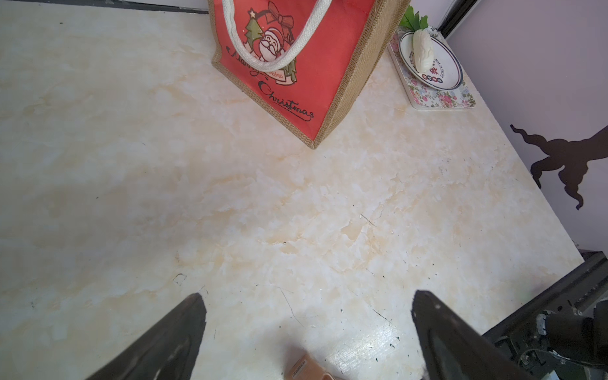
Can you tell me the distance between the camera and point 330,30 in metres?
0.244

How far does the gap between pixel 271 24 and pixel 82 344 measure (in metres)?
0.422

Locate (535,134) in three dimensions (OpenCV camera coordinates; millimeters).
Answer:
(654, -148, 604)

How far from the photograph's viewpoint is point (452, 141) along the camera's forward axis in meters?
0.526

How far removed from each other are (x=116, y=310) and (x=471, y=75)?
3.388 ft

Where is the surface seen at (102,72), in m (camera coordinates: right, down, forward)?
(-0.323, -0.176, 0.349)

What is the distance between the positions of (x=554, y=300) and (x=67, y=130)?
0.885 m

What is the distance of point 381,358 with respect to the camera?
12.62 inches

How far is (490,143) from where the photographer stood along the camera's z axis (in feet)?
1.857

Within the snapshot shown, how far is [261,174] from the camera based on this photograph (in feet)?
1.198

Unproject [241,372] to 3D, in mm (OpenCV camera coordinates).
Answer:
(-76, 208, 273)

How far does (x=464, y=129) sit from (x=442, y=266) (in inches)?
14.08

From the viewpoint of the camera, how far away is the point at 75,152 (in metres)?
0.303

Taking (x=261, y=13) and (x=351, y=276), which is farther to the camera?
(x=351, y=276)

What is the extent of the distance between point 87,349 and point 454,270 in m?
0.536

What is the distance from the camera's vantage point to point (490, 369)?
0.200ft

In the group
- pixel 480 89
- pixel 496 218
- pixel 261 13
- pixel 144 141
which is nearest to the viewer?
pixel 261 13

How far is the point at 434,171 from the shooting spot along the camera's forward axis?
47.6 cm

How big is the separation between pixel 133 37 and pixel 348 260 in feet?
1.708

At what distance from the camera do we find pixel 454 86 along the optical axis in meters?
0.572

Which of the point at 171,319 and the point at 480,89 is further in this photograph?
the point at 480,89

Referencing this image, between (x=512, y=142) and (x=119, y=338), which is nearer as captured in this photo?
(x=119, y=338)

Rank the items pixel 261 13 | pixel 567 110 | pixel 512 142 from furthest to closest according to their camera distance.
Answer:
pixel 512 142
pixel 567 110
pixel 261 13
